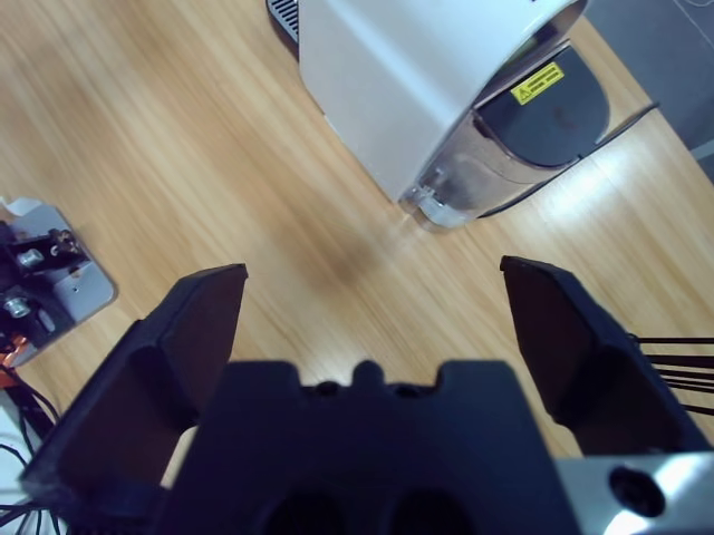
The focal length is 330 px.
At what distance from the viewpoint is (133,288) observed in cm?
30.8

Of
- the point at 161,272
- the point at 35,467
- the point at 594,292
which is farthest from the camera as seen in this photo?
the point at 594,292

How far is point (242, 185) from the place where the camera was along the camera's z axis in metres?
0.34

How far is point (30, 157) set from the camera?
0.31 m

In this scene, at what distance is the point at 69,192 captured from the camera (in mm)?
309

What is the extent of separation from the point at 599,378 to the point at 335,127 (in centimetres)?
35.7

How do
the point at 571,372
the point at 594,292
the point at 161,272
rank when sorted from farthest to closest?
the point at 594,292
the point at 161,272
the point at 571,372

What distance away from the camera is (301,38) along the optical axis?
30.9 centimetres

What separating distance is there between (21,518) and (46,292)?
0.20 meters

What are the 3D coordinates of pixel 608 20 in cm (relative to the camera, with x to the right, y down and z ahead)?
(113.1, -122.7, 148.9)

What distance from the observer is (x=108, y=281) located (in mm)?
299

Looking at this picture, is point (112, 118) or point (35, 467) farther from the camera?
point (112, 118)

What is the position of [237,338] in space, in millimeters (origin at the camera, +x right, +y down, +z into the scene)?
(-125, 53, 320)

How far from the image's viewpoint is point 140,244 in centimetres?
31.5

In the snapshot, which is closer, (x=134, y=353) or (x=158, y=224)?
(x=134, y=353)

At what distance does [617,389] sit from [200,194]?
14.15 inches

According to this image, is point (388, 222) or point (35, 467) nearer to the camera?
point (35, 467)

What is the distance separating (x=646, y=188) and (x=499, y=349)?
1.033ft

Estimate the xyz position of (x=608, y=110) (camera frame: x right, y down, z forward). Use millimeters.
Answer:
(169, -121, 228)

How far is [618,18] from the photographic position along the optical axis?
4.938 feet

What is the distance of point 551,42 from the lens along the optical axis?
0.22 m

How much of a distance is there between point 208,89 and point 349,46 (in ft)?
0.59

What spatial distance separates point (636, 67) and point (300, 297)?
201.7cm
